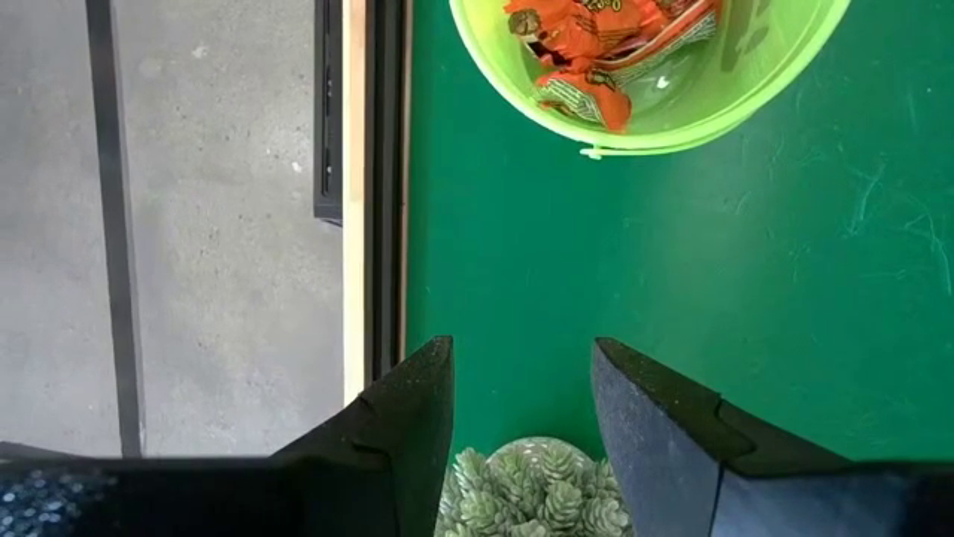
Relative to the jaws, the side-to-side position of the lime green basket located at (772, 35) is 4.6 inches to the right.
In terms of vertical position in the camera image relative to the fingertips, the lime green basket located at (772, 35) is further up.
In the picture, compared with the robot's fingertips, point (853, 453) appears lower.
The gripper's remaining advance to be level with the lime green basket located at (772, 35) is 5.3 inches.
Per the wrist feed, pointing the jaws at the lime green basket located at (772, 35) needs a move up.
